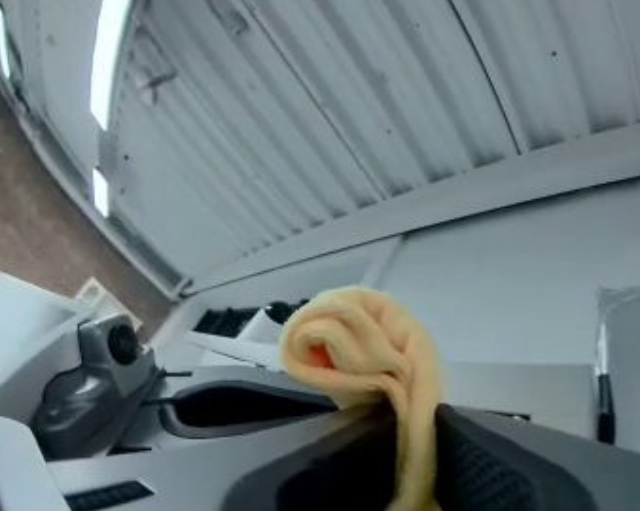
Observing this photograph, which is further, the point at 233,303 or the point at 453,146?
the point at 233,303

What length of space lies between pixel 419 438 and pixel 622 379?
0.17 m

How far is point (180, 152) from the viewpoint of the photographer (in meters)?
2.31

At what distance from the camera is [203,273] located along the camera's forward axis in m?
4.38

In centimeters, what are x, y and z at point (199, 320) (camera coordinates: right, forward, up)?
(-184.1, 439.2, -95.6)

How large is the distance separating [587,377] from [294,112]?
158.0 cm

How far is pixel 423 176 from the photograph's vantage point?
1.28 meters

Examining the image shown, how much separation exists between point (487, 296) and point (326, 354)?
79.9 cm

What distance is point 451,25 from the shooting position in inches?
30.40

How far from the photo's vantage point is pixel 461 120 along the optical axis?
0.99 meters

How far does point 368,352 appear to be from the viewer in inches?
3.87

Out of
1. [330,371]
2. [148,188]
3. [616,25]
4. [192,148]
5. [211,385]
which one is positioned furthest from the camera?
[148,188]

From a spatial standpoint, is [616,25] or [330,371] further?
[616,25]

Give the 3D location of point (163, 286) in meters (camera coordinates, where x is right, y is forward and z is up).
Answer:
(-2.738, 5.025, -0.515)

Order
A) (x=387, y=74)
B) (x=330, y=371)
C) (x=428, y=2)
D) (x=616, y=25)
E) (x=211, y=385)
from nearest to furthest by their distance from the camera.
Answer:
(x=330, y=371) < (x=211, y=385) < (x=616, y=25) < (x=428, y=2) < (x=387, y=74)

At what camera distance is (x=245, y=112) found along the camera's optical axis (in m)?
1.62

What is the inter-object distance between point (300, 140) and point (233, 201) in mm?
1045

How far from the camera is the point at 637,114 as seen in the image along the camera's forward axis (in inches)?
20.81

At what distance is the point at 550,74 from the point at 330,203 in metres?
1.33

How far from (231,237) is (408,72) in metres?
2.33

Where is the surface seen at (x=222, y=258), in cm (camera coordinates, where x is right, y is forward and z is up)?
(-114.9, 348.5, -3.0)

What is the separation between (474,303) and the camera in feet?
2.48

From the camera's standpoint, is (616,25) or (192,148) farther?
(192,148)
